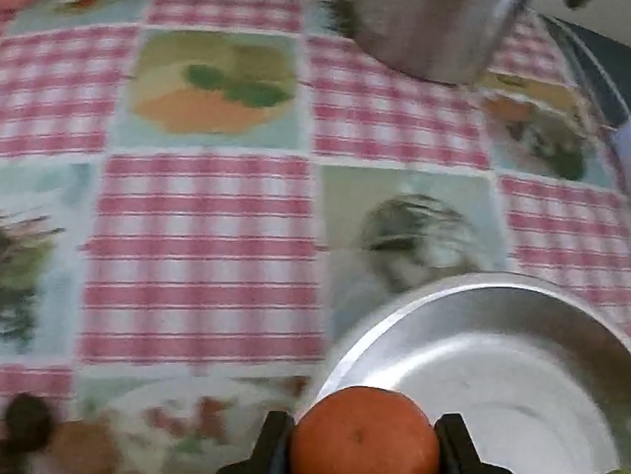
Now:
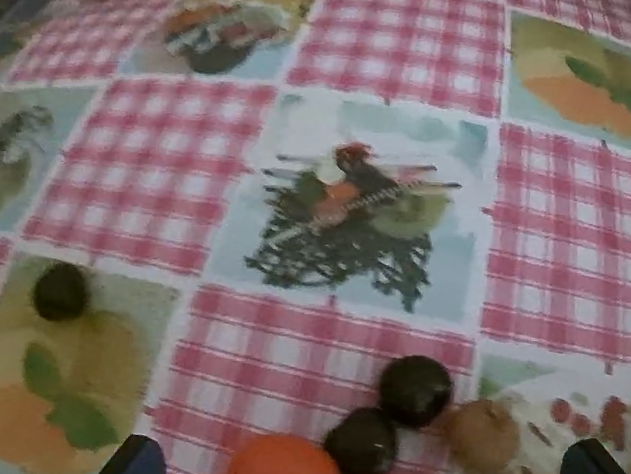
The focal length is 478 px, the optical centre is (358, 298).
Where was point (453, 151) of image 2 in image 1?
[62, 196]
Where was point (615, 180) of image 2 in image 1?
[218, 184]
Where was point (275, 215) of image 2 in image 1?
out of view
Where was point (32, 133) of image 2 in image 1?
out of view
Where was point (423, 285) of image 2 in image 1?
[32, 328]
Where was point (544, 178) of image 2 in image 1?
[143, 201]
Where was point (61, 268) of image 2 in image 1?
out of view
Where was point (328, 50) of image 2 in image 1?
out of view
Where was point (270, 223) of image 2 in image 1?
out of view
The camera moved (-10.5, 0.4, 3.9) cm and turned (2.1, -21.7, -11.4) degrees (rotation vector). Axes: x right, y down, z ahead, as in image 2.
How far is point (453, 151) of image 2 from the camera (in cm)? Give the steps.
Match in image 1: (62, 196)
Lens distortion: too large to triangulate
Depth ≈ 23.2 cm
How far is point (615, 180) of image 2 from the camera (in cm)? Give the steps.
Match in image 1: (218, 184)
Lens distortion: too large to triangulate
Depth ≈ 22.6 cm
